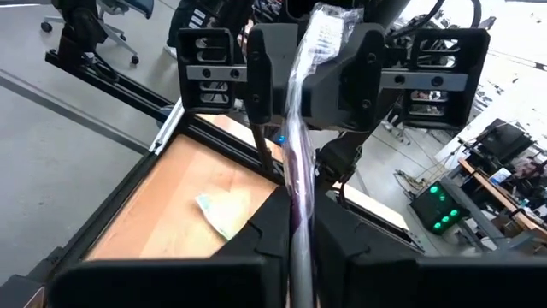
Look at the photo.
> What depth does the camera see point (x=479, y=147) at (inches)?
147.4
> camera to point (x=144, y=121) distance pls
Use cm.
194.9
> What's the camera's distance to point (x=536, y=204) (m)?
3.000
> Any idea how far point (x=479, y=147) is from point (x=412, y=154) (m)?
1.618
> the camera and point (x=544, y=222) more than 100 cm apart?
Yes
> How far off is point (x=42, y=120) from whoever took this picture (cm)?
148.0
